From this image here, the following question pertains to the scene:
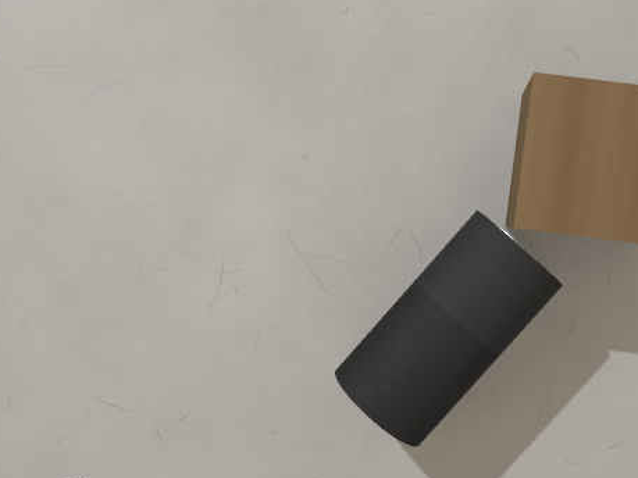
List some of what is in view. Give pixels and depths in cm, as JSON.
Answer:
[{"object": "battery", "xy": [445, 331], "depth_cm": 18.9}, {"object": "block", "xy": [598, 159], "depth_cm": 17.7}]

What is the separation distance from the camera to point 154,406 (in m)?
0.226

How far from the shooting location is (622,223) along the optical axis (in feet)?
0.579

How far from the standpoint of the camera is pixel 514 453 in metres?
0.212

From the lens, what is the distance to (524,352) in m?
0.212

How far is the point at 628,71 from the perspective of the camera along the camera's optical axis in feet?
0.677

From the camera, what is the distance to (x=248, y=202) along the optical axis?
8.71 inches

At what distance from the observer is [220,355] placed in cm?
22.3

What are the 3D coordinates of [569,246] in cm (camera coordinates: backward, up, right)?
(-20.9, -0.2, 6.0)

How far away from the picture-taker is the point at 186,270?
0.735 ft
